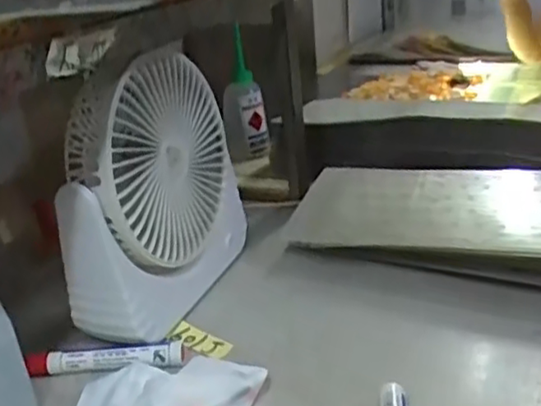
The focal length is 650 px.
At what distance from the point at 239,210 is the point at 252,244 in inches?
1.34

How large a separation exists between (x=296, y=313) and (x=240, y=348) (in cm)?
6.0

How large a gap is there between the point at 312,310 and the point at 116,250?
0.167 m

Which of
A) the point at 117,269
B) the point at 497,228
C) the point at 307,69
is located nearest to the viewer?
the point at 117,269

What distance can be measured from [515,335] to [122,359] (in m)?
0.277

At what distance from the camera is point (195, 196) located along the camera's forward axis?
1.738ft

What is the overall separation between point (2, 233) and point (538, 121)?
22.26 inches

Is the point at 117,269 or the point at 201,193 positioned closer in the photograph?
the point at 117,269

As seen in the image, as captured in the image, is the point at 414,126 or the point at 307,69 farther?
the point at 307,69

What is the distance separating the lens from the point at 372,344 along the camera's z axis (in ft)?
1.536

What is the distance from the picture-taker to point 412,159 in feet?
2.437

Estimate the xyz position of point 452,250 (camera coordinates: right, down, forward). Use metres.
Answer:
(0.140, 0.036, 0.508)

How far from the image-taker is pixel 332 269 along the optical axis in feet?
1.874

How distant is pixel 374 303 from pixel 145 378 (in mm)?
192

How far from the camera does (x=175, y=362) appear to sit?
0.464 metres

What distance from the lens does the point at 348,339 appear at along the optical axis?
481 mm

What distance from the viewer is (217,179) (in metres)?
0.565

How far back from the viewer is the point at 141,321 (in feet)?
1.545

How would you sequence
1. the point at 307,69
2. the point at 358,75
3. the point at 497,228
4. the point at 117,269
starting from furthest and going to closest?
the point at 358,75 > the point at 307,69 > the point at 497,228 > the point at 117,269

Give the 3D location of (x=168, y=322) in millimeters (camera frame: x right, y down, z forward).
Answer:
(-78, 91, 498)

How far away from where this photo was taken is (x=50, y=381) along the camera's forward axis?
0.463 meters

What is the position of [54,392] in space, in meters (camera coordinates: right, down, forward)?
(-0.151, 0.133, 0.453)

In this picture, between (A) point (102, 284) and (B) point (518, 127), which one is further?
(B) point (518, 127)
